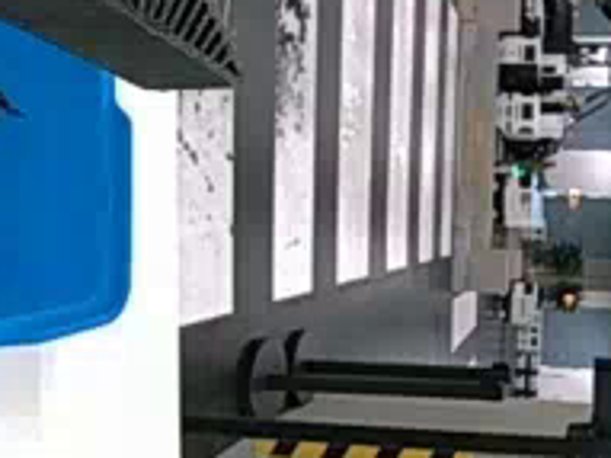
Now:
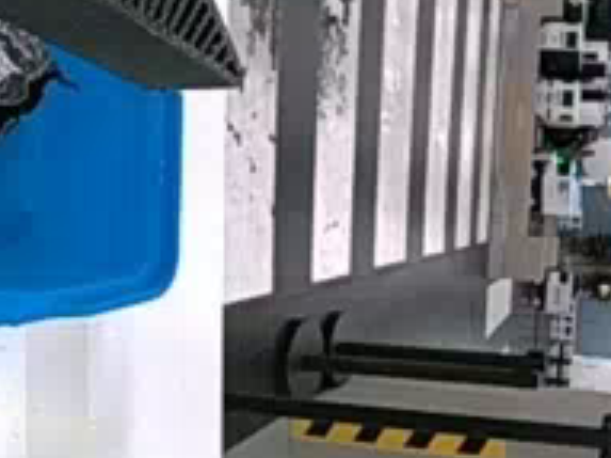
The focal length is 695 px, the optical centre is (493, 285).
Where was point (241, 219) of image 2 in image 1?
[198, 240]
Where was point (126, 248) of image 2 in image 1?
[77, 274]
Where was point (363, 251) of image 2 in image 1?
[325, 268]
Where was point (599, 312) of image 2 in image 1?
[565, 322]
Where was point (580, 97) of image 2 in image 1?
[540, 110]
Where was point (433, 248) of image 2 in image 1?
[396, 263]
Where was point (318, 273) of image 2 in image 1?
[279, 292]
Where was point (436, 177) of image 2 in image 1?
[397, 192]
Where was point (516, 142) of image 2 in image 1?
[477, 155]
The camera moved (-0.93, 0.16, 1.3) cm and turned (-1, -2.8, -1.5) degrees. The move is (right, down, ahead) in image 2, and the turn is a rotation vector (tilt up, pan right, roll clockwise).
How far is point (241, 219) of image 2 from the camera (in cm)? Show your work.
Same point in image 1: (198, 240)
Lens distortion: small
Corrected for the turn = (198, 240) rotated by (1, 2.8, 1.5) degrees = (238, 222)
Disparity in x = 238 - 241 = -3 px, too small to triangulate
Depth by eye ≈ 209.5 cm
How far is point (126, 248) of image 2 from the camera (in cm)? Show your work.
Same point in image 1: (77, 274)
Lens distortion: small
Corrected for the turn = (77, 274) rotated by (1, 2.8, 1.5) degrees = (122, 252)
Disparity in x = 122 - 126 = -4 px, too small to triangulate
Depth by eye ≈ 37.9 cm
